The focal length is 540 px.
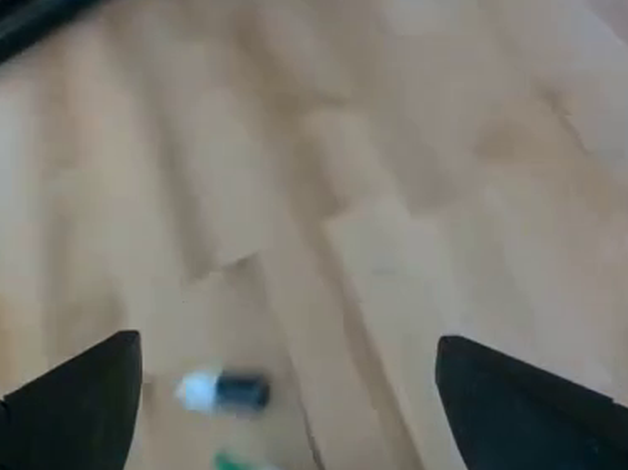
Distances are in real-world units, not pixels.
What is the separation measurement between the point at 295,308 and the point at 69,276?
0.16 meters

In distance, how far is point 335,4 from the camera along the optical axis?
365 millimetres

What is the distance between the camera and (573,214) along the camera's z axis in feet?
0.89

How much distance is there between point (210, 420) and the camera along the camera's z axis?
27.6 cm

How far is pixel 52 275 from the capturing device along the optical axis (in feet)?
1.12

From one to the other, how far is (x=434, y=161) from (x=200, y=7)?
8.64 inches

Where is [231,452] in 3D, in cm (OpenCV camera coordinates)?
(-4.2, 11.0, 26.7)

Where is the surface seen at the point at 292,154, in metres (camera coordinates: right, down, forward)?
(-0.014, -0.048, 0.328)

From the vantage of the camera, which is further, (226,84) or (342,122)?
(226,84)

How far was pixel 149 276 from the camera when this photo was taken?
0.32 m

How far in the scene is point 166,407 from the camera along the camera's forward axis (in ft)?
0.94

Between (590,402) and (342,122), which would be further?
(342,122)

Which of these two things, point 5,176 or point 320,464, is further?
point 5,176

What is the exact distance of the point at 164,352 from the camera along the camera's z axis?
0.980 feet

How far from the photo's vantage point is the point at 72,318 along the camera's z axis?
0.32 metres

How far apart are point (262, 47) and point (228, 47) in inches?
1.02

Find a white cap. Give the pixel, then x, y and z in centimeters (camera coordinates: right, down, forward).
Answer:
[200, 390], at (-5.8, 8.0, 26.9)

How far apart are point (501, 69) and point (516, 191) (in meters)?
0.07
